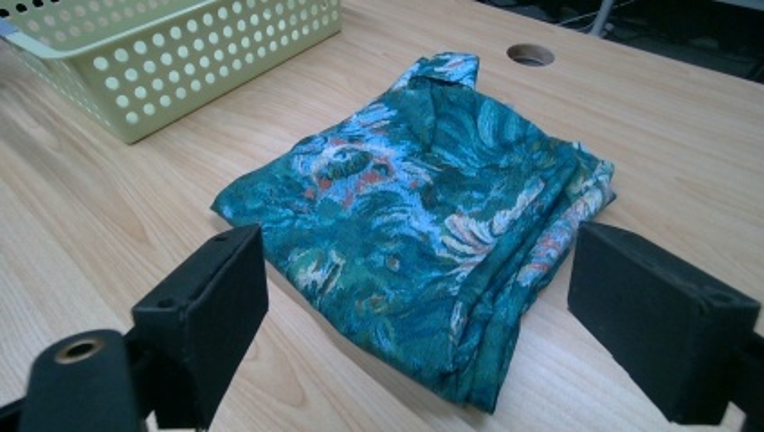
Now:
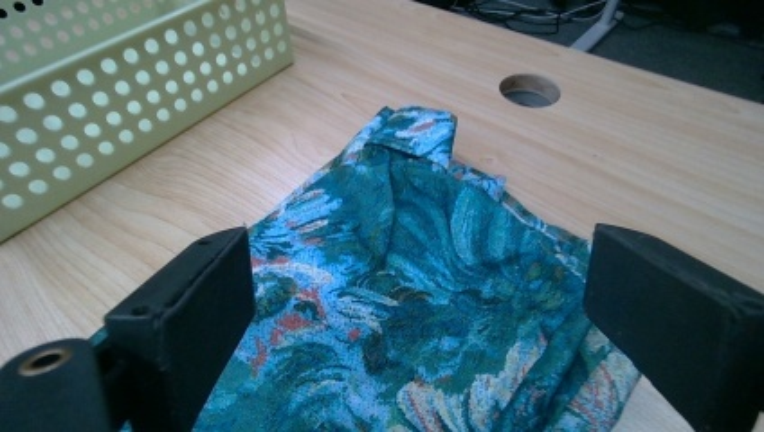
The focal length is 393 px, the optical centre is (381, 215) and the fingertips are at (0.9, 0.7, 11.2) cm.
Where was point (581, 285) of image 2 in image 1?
[566, 152]
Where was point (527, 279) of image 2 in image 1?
[531, 152]
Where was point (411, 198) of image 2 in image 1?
[447, 111]
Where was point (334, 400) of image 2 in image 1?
[401, 223]
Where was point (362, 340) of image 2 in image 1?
[419, 188]
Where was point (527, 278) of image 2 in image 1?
[531, 151]
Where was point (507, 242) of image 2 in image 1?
[517, 130]
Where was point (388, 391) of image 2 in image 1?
[438, 219]
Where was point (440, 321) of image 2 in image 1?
[470, 184]
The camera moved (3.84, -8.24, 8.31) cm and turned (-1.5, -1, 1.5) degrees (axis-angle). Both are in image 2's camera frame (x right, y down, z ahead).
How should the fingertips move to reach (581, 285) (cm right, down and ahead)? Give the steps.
Match in image 1: (566, 152)
Lens distortion: small
With the camera's turn undone = (566, 152) rotated by (1.5, 1, -1.5) degrees = (573, 136)
Disparity in y = 136 − 285 = -149 px
Pixels from centre = 136 − 215 = -79 px
Depth = (focal length × move down − pixels from centre × move ahead) ÷ disparity = (393 × (-8.24) − (-79) × 8.31) ÷ (-149) = (-3238.32 − (-656.49)) ÷ (-149) = -2581.83 ÷ (-149) = 17.3 cm
Right of the camera = (x − centre x) × depth ÷ focal length = (581 − 381) × 17.3 ÷ 393 = 8.8 cm
Down from the camera = (y − centre y) × depth ÷ focal length = (285 − 215) × 17.3 ÷ 393 = 3.1 cm
From the fingertips = (right, down, depth) − fingertips = (8.8, 3.1, 17.3) − (0.9, 0.7, 11.2) = (7.9, 2.4, 6.1) cm
Would the fingertips close on that exact spot? no
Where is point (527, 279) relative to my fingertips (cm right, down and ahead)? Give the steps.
Match in image 1: (531, 152)
Lens distortion: small
With the camera's turn undone = (531, 152) rotated by (1.5, 1, -1.5) degrees = (538, 137)
Disparity in y = 137 − 279 = -142 px
Pixels from centre = 137 − 215 = -78 px
Depth = (focal length × move down − pixels from centre × move ahead) ÷ disparity = (393 × (-8.24) − (-78) × 8.31) ÷ (-142) = (-3238.32 − (-648.18)) ÷ (-142) = -2590.14 ÷ (-142) = 18.2 cm
Right of the camera = (x − centre x) × depth ÷ focal length = (527 − 381) × 18.2 ÷ 393 = 6.8 cm
Down from the camera = (y − centre y) × depth ÷ focal length = (279 − 215) × 18.2 ÷ 393 = 3.0 cm
From the fingertips = (right, down, depth) − fingertips = (6.8, 3.0, 18.2) − (0.9, 0.7, 11.2) = (5.9, 2.3, 7.0) cm
Would the fingertips close on that exact spot? no
